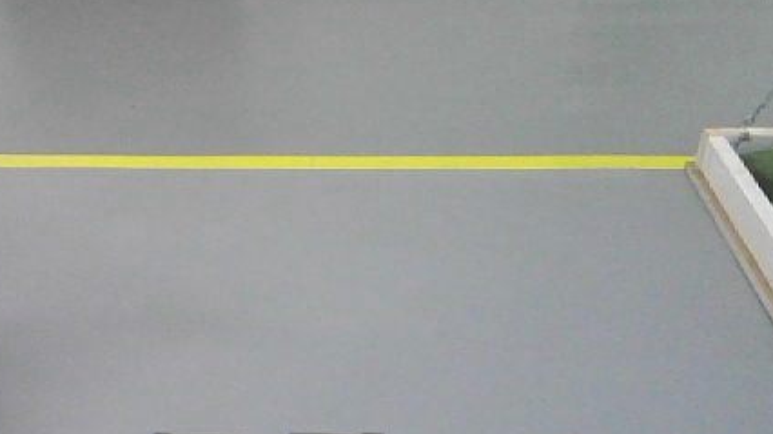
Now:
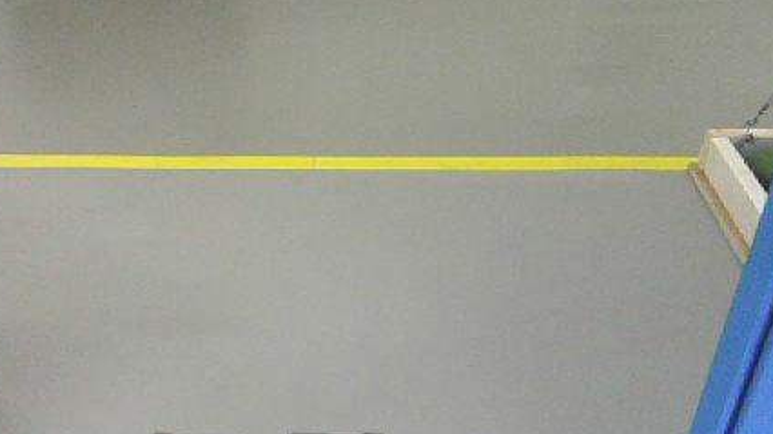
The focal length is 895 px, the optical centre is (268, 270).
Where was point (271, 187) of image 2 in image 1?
[269, 188]
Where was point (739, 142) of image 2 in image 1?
[736, 141]
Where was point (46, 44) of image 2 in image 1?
[43, 45]
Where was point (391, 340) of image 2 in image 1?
[389, 341]
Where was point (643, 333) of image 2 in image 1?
[643, 334]
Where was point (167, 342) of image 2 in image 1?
[164, 344]
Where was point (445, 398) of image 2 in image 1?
[444, 400]
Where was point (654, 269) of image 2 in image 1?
[654, 270]
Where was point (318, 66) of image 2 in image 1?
[316, 66]
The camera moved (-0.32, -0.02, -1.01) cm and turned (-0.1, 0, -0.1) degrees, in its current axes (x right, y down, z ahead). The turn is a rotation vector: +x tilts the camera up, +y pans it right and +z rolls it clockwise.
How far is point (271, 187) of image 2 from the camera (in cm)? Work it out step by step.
Match in image 1: (269, 188)
Lens distortion: small
Corrected for the turn = (269, 188) rotated by (0.1, 0, 0.1) degrees = (269, 186)
Parallax in x = 269 - 271 = -2 px, too small to triangulate
Depth ≈ 190.4 cm
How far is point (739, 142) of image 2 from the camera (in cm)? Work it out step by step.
Match in image 1: (736, 141)
Lens distortion: small
Corrected for the turn = (736, 141) rotated by (0.1, 0, 0.1) degrees = (736, 140)
Parallax in x = 736 - 739 = -3 px, too small to triangulate
Depth ≈ 179.4 cm
